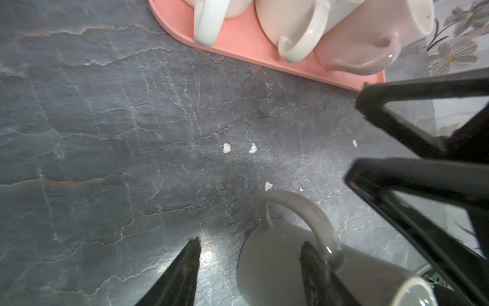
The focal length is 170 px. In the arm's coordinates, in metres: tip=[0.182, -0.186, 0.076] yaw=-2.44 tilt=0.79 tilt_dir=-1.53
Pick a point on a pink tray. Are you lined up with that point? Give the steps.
Pink tray: pixel (242, 42)
Going straight down, the gripper lands at: (208, 222)
Gap right in the picture ≈ 0.027 m
Gap up in the picture ≈ 0.165 m
Picture right, in the arm's axes = (cos(yaw), sin(yaw)) = (cos(-2.44), sin(-2.44)) = (-0.764, -0.645)
Picture up, in the arm's axes = (-sin(yaw), cos(yaw)) = (0.645, -0.764)
Move = gap right × picture right + gap up × picture up = 0.027 × (-0.764, -0.645) + 0.165 × (0.645, -0.764) = (0.086, -0.143) m
Goal = tip + move = (0.182, -0.186) + (0.086, -0.143) = (0.268, -0.329) m
Distance to move = √(0.086² + (-0.143)²) = 0.167 m
Lined up (within 0.02 m)? 0.167 ≥ 0.02, so no
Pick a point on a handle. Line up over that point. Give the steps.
Handle: pixel (293, 53)
Going straight down, the gripper lands at: (208, 222)
Gap right in the picture ≈ 0.058 m
Gap up in the picture ≈ 0.142 m
Picture right, in the arm's axes = (cos(yaw), sin(yaw)) = (cos(-2.44), sin(-2.44)) = (-0.764, -0.645)
Picture up, in the arm's axes = (-sin(yaw), cos(yaw)) = (0.645, -0.764)
Move = gap right × picture right + gap up × picture up = 0.058 × (-0.764, -0.645) + 0.142 × (0.645, -0.764) = (0.047, -0.146) m
Goal = tip + move = (0.182, -0.186) + (0.047, -0.146) = (0.229, -0.332) m
Distance to move = √(0.047² + (-0.146)²) = 0.153 m
Lined up already (within 0.02 m)? 0.153 ≥ 0.02, so no
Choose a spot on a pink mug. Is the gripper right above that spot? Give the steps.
Pink mug: pixel (359, 48)
Going straight down, the gripper lands at: (208, 222)
Gap right in the picture ≈ 0.142 m
Gap up in the picture ≈ 0.168 m
Picture right, in the arm's axes = (cos(yaw), sin(yaw)) = (cos(-2.44), sin(-2.44)) = (-0.764, -0.645)
Picture up, in the arm's axes = (-sin(yaw), cos(yaw)) = (0.645, -0.764)
Move = gap right × picture right + gap up × picture up = 0.142 × (-0.764, -0.645) + 0.168 × (0.645, -0.764) = (0.000, -0.220) m
Goal = tip + move = (0.182, -0.186) + (0.000, -0.220) = (0.182, -0.406) m
Distance to move = √(0.000² + (-0.220)²) = 0.220 m
Lined up (within 0.02 m)? 0.220 ≥ 0.02, so no
